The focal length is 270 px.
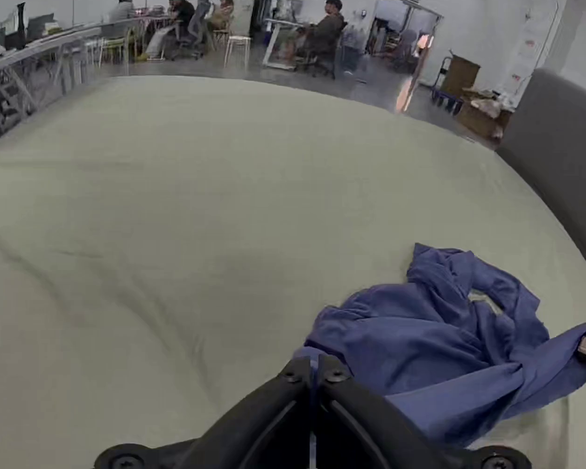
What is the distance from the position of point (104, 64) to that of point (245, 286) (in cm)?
529.3

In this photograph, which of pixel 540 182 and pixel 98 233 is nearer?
pixel 98 233

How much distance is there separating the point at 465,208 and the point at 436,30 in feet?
23.648

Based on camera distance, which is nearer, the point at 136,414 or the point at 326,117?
the point at 136,414

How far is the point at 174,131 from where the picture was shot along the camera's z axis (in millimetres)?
525

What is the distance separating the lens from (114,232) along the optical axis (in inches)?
12.05

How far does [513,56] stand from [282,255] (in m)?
8.773

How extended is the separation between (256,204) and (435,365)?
310 mm

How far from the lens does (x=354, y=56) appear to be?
4.654m

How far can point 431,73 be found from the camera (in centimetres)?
549.0

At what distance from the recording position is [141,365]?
20.4 centimetres

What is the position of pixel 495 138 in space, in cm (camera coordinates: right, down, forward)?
(333.4, -164.7, 339.3)

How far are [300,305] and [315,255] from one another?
7.9 centimetres

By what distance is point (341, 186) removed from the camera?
464 millimetres

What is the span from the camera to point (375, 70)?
17.111ft

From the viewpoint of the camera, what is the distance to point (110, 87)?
2.496ft

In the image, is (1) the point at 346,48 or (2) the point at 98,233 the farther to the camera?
(1) the point at 346,48

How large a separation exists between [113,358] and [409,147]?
0.796 meters

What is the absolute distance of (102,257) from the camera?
0.275 meters

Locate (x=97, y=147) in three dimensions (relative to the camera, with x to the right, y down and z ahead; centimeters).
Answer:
(-41.2, -18.3, 44.4)

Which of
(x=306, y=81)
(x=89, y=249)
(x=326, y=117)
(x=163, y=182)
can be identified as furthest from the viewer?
(x=306, y=81)

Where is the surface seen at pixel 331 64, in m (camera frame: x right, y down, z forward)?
(0.560, -2.671, 3.596)

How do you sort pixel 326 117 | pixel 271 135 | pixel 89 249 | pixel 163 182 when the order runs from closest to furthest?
pixel 89 249 → pixel 163 182 → pixel 271 135 → pixel 326 117
